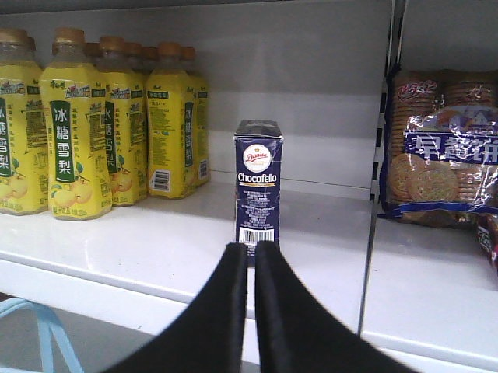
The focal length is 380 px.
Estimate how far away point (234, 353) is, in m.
0.063
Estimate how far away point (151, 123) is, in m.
0.533
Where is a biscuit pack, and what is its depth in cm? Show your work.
Location: (440, 169)
Edge pixels: (439, 71), (439, 226)
Size in the image = 226 - 71 = 155 px
True size ≈ 18.5 cm
Depth = focal length × true size / size in the image = 380 × 18.5 / 155 = 45.4 cm
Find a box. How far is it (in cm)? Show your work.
Location: (258, 139)
Edge pixels: (236, 193), (279, 193)
Size in the image = 279 - 236 = 43 px
True size ≈ 3.8 cm
Depth = focal length × true size / size in the image = 380 × 3.8 / 43 = 33.6 cm
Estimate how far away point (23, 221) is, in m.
0.445
